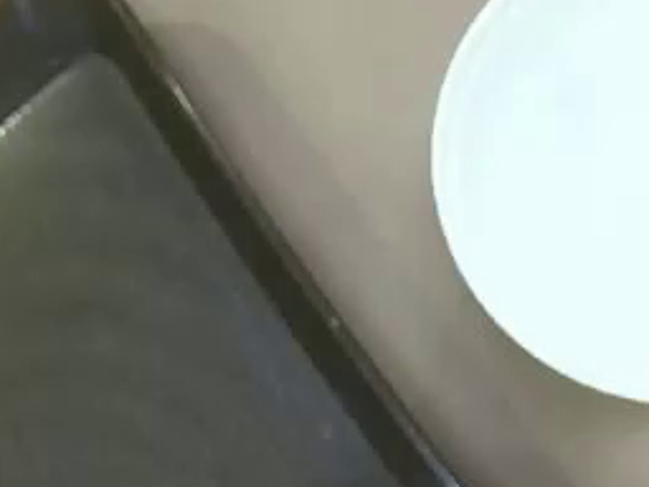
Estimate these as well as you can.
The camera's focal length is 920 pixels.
Does the surface at (x=6, y=135) fall at a range of less than 0.1 meters from the camera? Write 1 for yes and 0 for no.
Answer:
0
Does the surface at (x=135, y=87) fall at a range of less than 0.2 meters from the camera? Write 1 for yes and 0 for no.
Answer:
0
Does the surface at (x=64, y=227) fall at a range of less than 0.17 meters from the camera? Write 1 for yes and 0 for no.
Answer:
0
Does the surface at (x=635, y=110) fall at a range of less than 0.33 meters from the camera? Write 1 for yes and 0 for no.
Answer:
1
Does the surface at (x=536, y=140) fall at a range of less than 0.1 meters from the camera? Write 1 for yes and 0 for no.
Answer:
0
Does the surface at (x=340, y=168) fall at a range of less than 0.4 meters from the camera? Write 1 for yes and 0 for no.
Answer:
1
how far away is the surface at (x=376, y=407) from the camera in this shot
(Unit: meters) Round it.
Answer:
0.24
